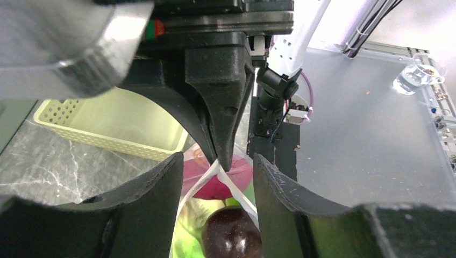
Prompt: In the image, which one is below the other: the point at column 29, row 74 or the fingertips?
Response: The fingertips

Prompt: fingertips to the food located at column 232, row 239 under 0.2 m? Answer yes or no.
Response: Yes

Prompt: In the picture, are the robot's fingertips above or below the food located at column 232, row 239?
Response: Above

